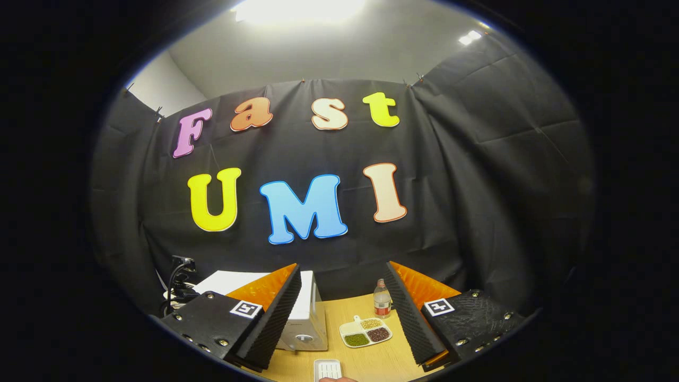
- the point at (332, 231) camera distance: 70.2 centimetres
- lens-to-point at (325, 279) distance: 66.3 centimetres
- sensor-to-point at (462, 220) distance: 61.0 centimetres
